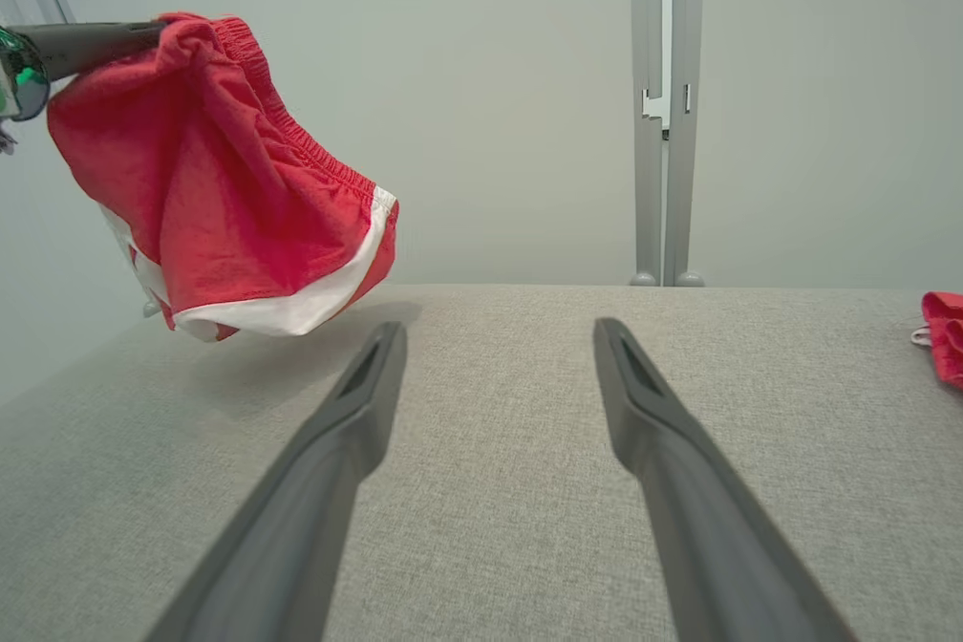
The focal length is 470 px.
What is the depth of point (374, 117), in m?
0.755
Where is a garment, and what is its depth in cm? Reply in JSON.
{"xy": [251, 223], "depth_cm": 33.2}
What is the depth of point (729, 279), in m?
0.690
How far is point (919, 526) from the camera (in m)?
0.194
